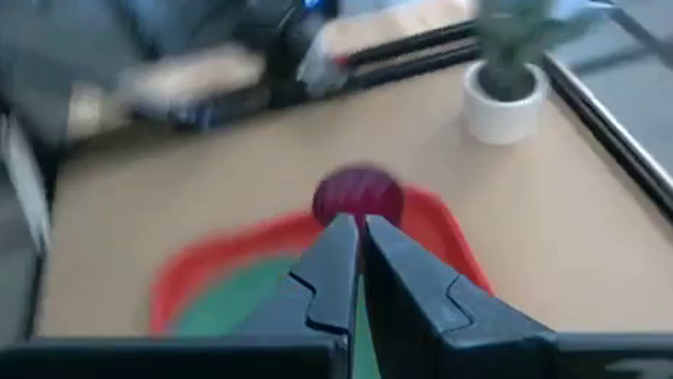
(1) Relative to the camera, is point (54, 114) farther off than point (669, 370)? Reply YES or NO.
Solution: YES.
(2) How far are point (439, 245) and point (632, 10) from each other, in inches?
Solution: About 91.5 inches.
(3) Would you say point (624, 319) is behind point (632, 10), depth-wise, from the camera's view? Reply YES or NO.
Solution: NO.
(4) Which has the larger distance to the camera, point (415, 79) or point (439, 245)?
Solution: Point (415, 79).
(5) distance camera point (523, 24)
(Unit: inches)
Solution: About 21.1 inches.
